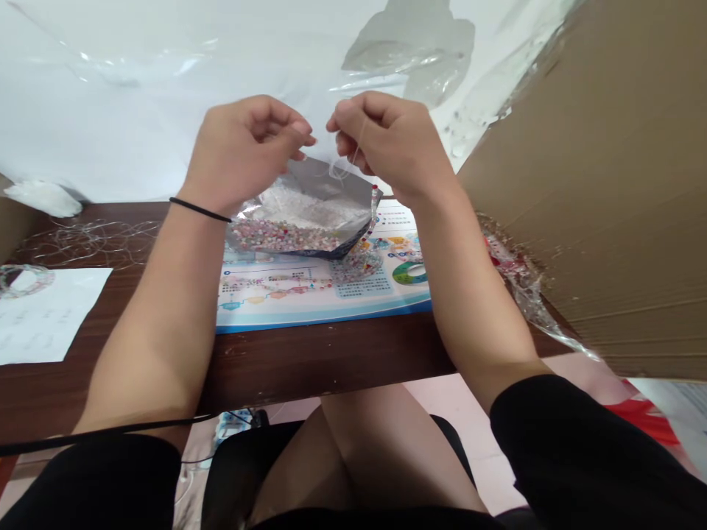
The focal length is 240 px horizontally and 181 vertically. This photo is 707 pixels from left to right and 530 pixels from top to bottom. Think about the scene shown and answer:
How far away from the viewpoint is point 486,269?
210mm

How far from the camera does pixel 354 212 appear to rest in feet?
1.214

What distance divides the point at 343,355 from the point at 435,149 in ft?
0.904

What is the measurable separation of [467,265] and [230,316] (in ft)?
0.885

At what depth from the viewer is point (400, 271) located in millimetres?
359

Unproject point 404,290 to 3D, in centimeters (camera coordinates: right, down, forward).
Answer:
(7.0, 4.8, 33.9)

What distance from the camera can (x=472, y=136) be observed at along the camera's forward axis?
1.236ft

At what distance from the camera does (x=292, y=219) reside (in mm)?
386

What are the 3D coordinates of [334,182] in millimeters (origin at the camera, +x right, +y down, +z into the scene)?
(-30, -163, 352)

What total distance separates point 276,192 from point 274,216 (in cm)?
5.0

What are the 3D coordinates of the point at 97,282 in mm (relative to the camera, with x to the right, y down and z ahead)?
(-311, 29, 257)

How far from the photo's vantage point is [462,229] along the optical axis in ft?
0.627

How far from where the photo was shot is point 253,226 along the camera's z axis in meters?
0.357

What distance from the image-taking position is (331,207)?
370mm

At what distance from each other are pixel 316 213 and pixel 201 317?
267mm

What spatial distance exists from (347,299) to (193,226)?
0.219 meters

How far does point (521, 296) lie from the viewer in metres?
0.367
